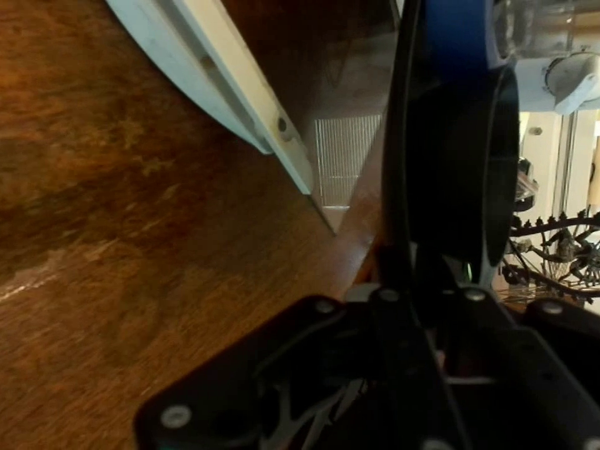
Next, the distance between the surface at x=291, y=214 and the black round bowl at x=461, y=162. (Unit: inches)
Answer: approx. 5.9 inches
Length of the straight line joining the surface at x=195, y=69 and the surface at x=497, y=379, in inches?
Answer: approx. 6.1 inches
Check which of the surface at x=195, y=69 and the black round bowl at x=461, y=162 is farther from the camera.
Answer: the surface at x=195, y=69
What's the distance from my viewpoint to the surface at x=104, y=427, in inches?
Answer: approx. 7.8 inches
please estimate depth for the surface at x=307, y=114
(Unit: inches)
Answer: approx. 11.6 inches
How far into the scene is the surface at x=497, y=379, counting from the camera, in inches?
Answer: approx. 3.7 inches
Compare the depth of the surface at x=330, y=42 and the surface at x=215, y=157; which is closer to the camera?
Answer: the surface at x=215, y=157
